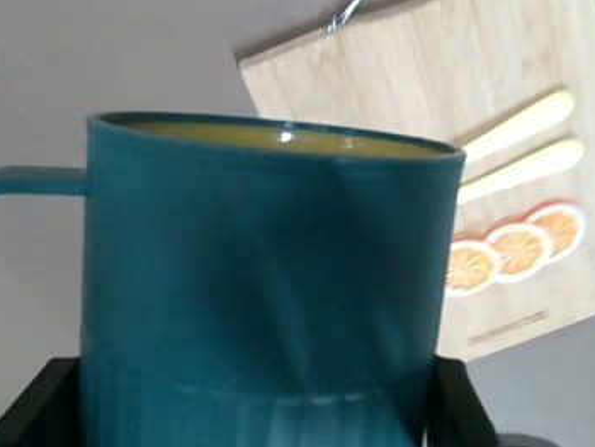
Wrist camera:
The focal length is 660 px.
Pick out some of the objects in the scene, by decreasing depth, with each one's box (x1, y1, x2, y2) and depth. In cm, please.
1. orange slice: [445, 238, 503, 297]; 51.3 cm
2. orange slice: [484, 223, 552, 282]; 51.2 cm
3. orange slice: [522, 199, 586, 263]; 50.9 cm

